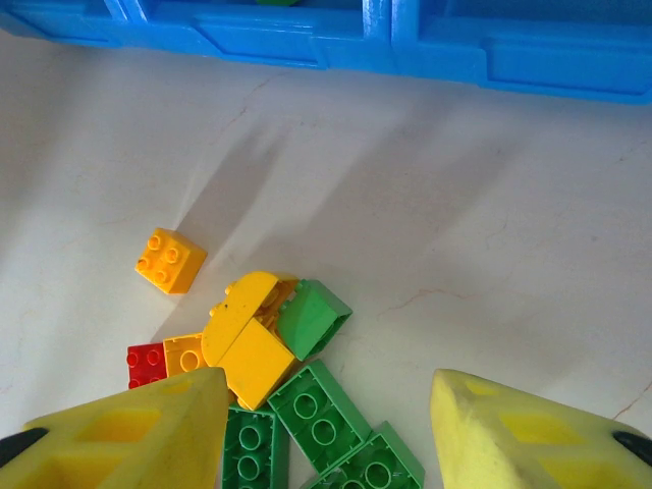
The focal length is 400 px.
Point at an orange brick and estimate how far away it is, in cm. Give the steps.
Position in the image: (169, 259)
Edges: (144, 248), (195, 276)
Size in the image = √((195 - 144)² + (276 - 248)²) = 58 px
Real size ≈ 3.7 cm
Distance from the camera = focal length × real size / size in the image = 400 × 3.7 / 58 = 25.5 cm
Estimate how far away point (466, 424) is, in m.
0.072
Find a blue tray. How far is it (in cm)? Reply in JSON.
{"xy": [408, 46], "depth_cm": 18.0}
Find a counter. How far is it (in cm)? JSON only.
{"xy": [458, 204], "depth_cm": 21.8}
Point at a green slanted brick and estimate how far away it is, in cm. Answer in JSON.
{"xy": [314, 316], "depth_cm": 20.7}
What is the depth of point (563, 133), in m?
0.206
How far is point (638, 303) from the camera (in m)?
0.189
